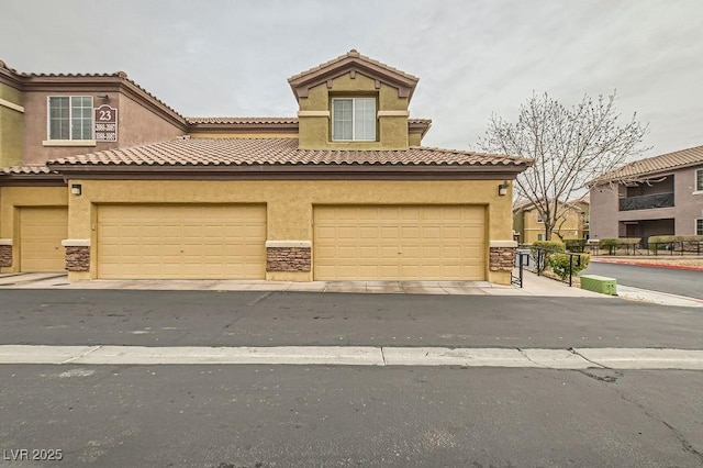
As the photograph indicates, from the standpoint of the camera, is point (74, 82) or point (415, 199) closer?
point (415, 199)

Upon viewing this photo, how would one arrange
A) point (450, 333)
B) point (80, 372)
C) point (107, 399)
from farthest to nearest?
1. point (450, 333)
2. point (80, 372)
3. point (107, 399)

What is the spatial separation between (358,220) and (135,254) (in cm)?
783

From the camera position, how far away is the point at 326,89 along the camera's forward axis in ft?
43.3

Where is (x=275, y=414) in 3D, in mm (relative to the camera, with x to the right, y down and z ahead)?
(-816, 1931, 3457)

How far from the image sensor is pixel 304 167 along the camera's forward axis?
10766mm

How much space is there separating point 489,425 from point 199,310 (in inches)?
258

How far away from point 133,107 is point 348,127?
999cm

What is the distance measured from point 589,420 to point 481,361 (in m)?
1.61

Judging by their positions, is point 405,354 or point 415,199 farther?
point 415,199

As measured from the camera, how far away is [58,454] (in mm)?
2838

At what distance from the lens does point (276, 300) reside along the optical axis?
850cm

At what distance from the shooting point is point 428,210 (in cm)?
1117

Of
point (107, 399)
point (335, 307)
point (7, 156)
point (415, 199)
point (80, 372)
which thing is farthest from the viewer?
point (7, 156)

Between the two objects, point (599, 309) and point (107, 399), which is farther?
point (599, 309)

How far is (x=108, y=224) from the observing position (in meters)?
11.2

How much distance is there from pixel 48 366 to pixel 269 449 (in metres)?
3.98

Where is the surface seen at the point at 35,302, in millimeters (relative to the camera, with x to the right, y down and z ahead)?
(-7910, 1720, 8102)

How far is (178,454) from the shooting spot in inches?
112

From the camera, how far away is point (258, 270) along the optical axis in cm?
1127

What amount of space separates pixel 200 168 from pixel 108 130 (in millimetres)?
6600

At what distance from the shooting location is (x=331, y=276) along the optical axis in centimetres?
1120

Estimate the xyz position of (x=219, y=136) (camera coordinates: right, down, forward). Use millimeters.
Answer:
(-7564, -5556, 18484)
